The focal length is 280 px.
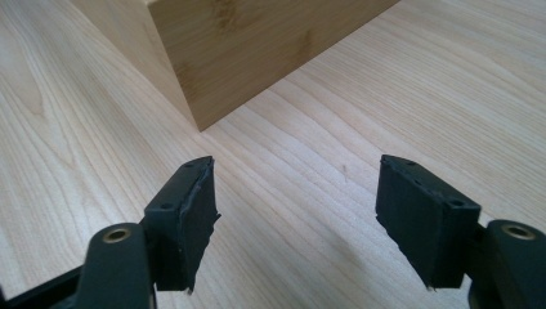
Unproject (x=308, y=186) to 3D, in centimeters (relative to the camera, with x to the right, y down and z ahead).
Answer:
(1.8, 1.6, 13.8)

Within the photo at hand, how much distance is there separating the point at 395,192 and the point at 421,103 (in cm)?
10.3

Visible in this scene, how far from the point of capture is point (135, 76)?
187mm

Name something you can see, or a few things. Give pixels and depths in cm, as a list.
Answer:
- box (258, 44): 14.7 cm

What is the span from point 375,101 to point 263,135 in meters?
0.070

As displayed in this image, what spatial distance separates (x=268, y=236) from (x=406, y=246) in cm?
6.2

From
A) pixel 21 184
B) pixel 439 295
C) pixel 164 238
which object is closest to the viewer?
pixel 164 238

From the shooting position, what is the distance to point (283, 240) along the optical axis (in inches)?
4.89

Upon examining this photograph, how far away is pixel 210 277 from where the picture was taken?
117 mm

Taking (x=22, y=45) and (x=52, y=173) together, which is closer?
(x=52, y=173)

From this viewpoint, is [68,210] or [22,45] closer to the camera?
[68,210]

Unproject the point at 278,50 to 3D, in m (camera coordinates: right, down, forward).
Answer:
(0.004, -0.060, 0.162)

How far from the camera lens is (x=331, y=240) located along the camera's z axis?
0.404 feet

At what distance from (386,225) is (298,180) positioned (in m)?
0.057

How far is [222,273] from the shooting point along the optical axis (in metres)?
0.118

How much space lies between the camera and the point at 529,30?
0.196 m

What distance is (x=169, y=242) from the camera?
6.5 cm

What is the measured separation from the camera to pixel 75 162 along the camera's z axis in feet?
0.497
